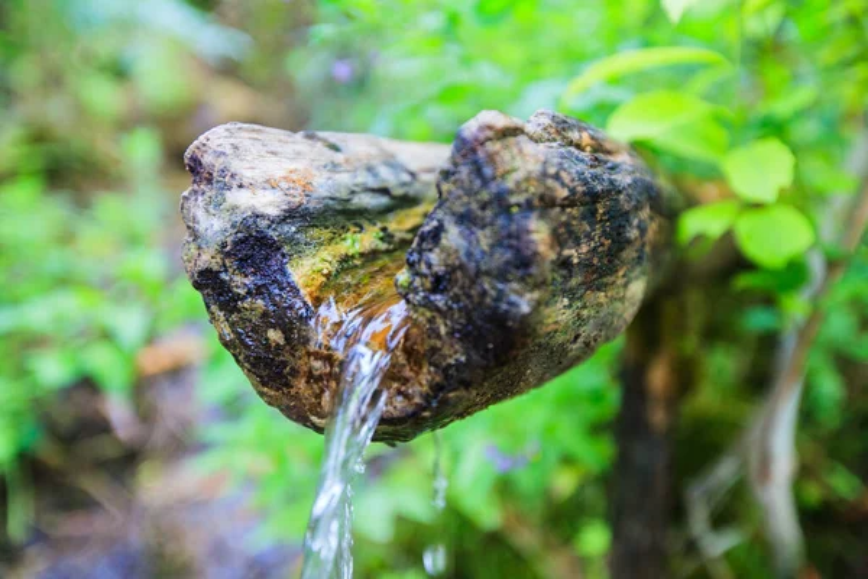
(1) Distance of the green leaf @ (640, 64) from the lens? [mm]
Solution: 287 mm
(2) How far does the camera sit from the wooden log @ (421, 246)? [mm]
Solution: 235 mm
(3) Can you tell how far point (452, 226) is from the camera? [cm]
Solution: 22.7 cm
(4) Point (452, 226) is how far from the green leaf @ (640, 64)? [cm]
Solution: 11.7 cm
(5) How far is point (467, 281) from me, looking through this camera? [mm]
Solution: 224 mm
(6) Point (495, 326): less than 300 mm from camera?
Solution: yes
